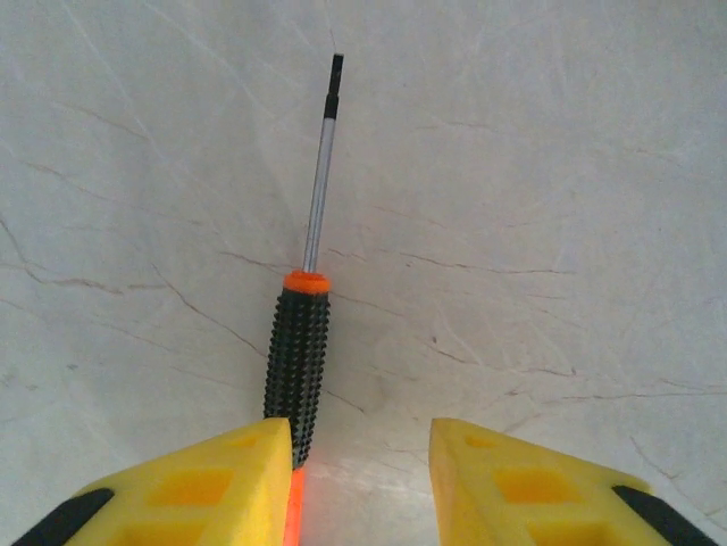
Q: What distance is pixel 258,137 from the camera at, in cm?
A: 10.8cm
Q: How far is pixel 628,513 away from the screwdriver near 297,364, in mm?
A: 67mm
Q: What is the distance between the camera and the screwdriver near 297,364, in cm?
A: 10.2cm
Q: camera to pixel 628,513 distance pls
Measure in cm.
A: 5.7cm
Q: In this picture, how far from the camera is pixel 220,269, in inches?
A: 4.4in
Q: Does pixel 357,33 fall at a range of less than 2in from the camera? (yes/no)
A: No
